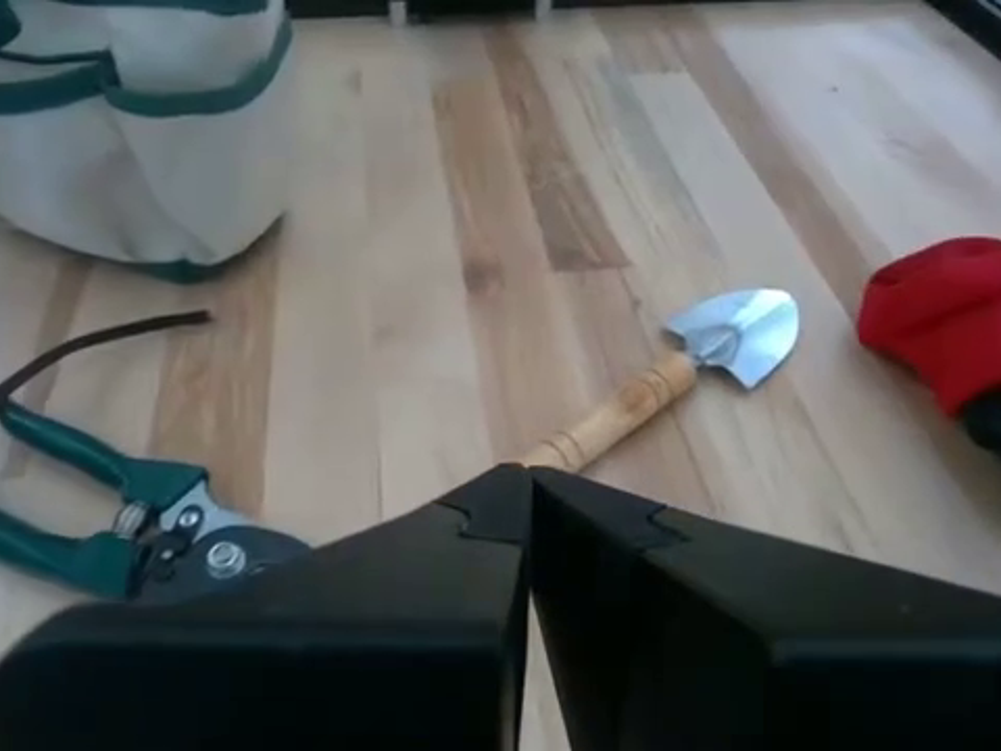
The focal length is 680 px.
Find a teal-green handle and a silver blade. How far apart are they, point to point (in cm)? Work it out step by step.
Teal-green handle: at (90, 564), depth ≈ 21.7 cm
Silver blade: at (739, 330), depth ≈ 29.8 cm
Gap in the image plane ≈ 25.5 cm
Depth gap = 29.8 − 21.7 = 8.1 cm
Straight-line distance = √(gap in the image plane² + depth gap²) = √(25.5² + 8.1²) = 26.8 cm
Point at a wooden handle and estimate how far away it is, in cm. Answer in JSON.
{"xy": [572, 449], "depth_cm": 24.9}
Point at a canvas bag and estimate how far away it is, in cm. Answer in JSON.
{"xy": [76, 115], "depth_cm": 23.9}
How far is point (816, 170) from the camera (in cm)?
38.4
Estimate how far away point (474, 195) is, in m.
0.36
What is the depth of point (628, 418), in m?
0.26
